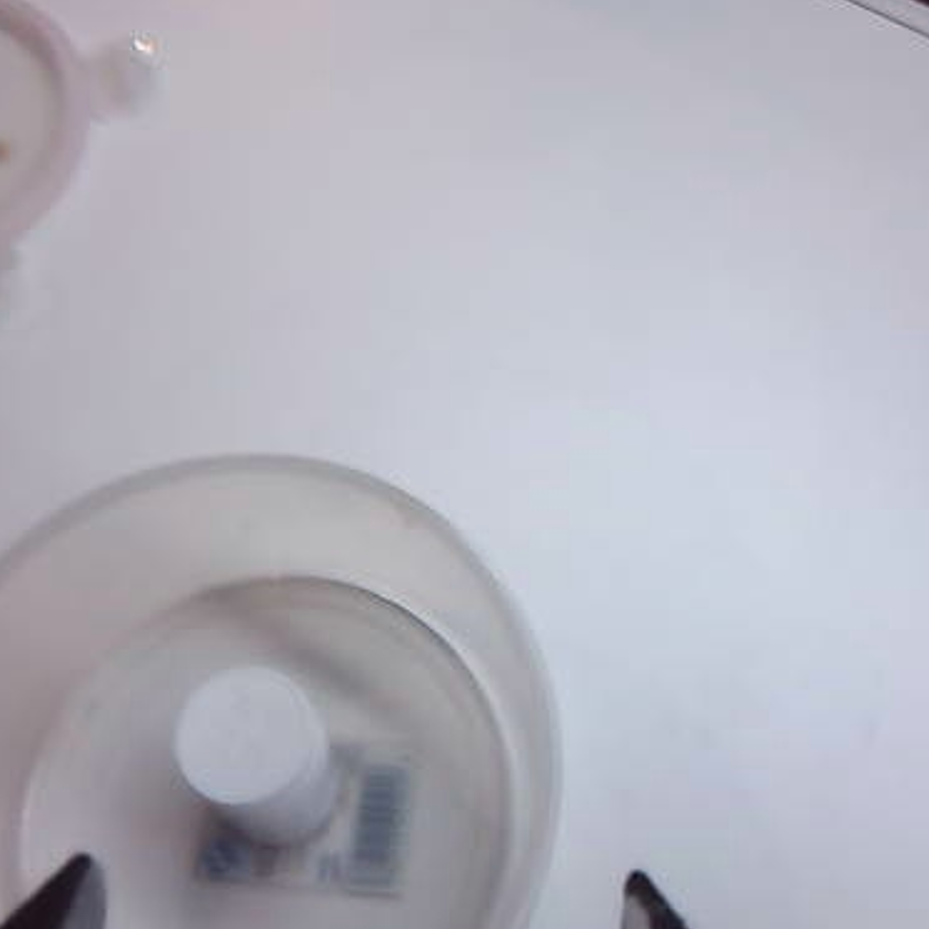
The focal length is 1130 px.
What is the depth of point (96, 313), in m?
0.41
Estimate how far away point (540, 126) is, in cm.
44.0
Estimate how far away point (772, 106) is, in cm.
44.1
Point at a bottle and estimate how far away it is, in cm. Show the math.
Position in the image: (260, 742)
Edge pixels: (210, 803), (310, 702)
Span in the image = √((310 - 210)² + (803 - 702)²) = 142 px
True span ≈ 3.1 cm
Distance from the camera = focal length · true span / span in the image = 1130 · 3.1 / 142 = 24.7 cm
